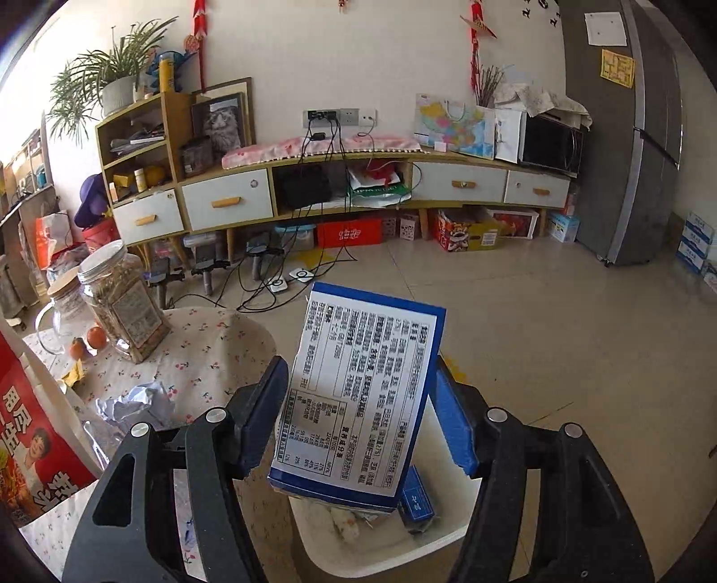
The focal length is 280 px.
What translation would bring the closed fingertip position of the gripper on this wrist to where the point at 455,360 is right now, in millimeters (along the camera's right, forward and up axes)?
(253, 558, -141)

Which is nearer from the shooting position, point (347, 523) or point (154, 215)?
point (347, 523)

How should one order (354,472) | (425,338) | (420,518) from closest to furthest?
(354,472)
(425,338)
(420,518)

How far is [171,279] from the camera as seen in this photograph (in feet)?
3.096

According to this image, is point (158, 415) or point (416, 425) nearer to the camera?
point (416, 425)

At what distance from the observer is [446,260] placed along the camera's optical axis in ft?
3.612

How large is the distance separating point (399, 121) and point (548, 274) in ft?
3.211

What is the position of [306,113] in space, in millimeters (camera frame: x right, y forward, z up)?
(-237, 1044, 809)

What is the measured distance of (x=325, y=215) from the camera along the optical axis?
1129 mm

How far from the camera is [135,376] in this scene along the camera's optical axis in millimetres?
265

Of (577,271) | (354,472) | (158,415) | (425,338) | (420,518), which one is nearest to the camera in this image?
(354,472)

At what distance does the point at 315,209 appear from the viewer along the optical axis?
1.031 meters

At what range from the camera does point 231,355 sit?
0.325 m

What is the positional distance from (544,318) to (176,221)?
1.443 m

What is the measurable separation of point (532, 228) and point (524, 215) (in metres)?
0.100

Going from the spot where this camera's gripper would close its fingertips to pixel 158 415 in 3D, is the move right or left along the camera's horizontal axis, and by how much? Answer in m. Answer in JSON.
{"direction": "left", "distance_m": 0.197}

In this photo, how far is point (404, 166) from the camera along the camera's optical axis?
102.6 centimetres

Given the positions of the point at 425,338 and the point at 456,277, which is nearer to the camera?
the point at 425,338

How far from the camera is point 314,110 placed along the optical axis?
3.403ft

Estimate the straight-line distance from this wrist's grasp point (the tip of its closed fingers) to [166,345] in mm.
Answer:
326

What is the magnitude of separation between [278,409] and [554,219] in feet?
5.757

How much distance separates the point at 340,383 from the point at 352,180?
1092 millimetres

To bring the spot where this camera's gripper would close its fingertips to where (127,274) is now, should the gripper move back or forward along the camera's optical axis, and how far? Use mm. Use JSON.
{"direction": "forward", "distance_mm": 128}

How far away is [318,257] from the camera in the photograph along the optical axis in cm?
112.9

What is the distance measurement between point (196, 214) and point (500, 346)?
1.180 m

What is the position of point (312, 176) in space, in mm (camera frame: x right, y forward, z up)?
(-182, 1013, 461)

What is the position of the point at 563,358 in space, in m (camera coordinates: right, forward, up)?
(0.613, 0.648, -0.194)
